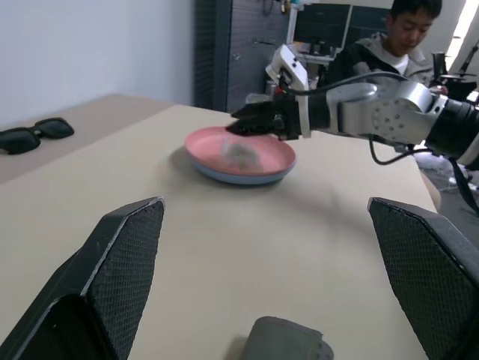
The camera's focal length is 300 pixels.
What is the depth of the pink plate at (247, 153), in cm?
49.9
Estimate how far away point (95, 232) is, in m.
0.071
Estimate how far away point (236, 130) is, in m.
0.446
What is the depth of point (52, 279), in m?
0.060
